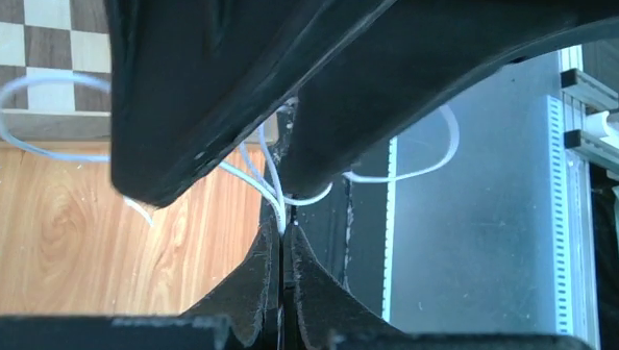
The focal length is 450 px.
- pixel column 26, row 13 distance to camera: 307 millimeters
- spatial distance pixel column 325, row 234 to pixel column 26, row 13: 316 millimeters
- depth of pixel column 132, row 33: 81 millimeters
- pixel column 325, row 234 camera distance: 457 millimeters
